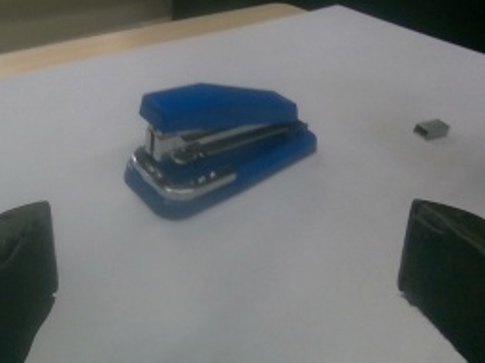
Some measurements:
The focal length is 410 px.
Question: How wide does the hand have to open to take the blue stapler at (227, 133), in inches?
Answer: 2.6 inches

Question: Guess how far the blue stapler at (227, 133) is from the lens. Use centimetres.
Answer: The depth is 24.9 centimetres.

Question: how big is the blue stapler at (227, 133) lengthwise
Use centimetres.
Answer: Best guess, 11.6 centimetres.

